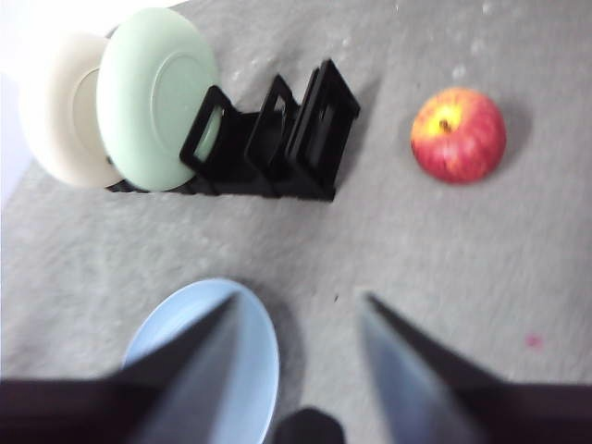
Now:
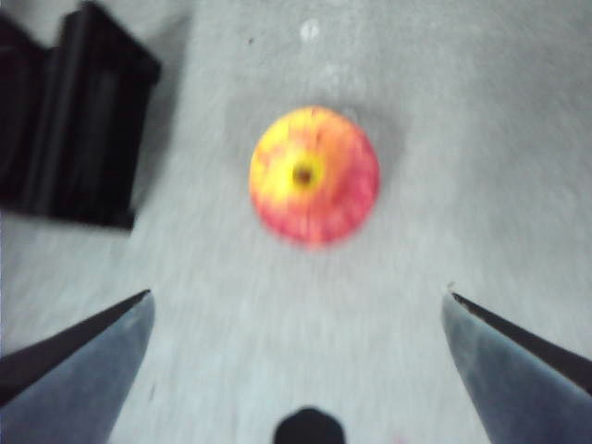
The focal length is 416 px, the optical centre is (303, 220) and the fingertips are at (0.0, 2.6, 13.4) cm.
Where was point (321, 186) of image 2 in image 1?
[458, 126]
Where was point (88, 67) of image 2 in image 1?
[322, 95]
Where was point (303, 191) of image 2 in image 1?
[446, 132]
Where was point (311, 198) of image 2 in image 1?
[451, 134]
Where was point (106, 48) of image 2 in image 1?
[332, 88]
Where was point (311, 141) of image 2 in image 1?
[451, 102]
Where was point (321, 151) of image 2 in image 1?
[458, 106]
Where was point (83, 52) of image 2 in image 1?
[322, 83]
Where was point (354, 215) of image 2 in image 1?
[482, 143]
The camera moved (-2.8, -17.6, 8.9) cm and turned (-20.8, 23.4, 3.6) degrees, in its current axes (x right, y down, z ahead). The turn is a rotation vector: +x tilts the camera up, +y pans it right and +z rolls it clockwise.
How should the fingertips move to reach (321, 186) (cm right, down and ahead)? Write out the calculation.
Same point in image 1: (458, 126)
Lens distortion: small
With the camera's turn undone = (458, 126) rotated by (20.8, -23.4, -3.6) degrees = (278, -50)
Parallax in y = -50 - 186 = -236 px
Pixels from centre = -50 - 220 = -270 px
Depth = (focal length × move down - pixels from centre × move ahead) / parallax = (416 × (-17.6) - (-270) × 8.9) / (-236) = (-7321.6 - (-2403)) / (-236) = -4918.6 / (-236) = 20.8 cm
Right of the camera = (x - centre x) × depth / focal length = (321 - 303) × 20.8 / 416 = 0.9 cm
Down from the camera = (y - centre y) × depth / focal length = (186 - 220) × 20.8 / 416 = -1.7 cm
From the fingertips = (right, down, depth) - fingertips = (0.9, -1.7, 20.8) - (0.0, 2.6, 13.4) = (0.9, -4.3, 7.4) cm
Would closing now pinch that exact spot? no
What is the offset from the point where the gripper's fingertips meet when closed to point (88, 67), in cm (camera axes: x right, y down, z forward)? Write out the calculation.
Same point in image 1: (322, 95)
Lens distortion: small
With the camera's turn undone = (322, 95) rotated by (20.8, -23.4, -3.6) degrees = (111, -117)
Parallax in y = -117 - 67 = -184 px
Pixels from centre = -117 - 220 = -337 px
Depth = (focal length × move down - pixels from centre × move ahead) / parallax = (416 × (-17.6) - (-337) × 8.9) / (-184) = (-7321.6 - (-2999.3)) / (-184) = -4322.3 / (-184) = 23.5 cm
Right of the camera = (x - centre x) × depth / focal length = (88 - 303) × 23.5 / 416 = -12.1 cm
Down from the camera = (y - centre y) × depth / focal length = (67 - 220) × 23.5 / 416 = -8.6 cm
From the fingertips = (right, down, depth) - fingertips = (-12.1, -8.6, 23.5) - (0.0, 2.6, 13.4) = (-12.1, -11.2, 10.1) cm
Would closing now pinch that exact spot? no
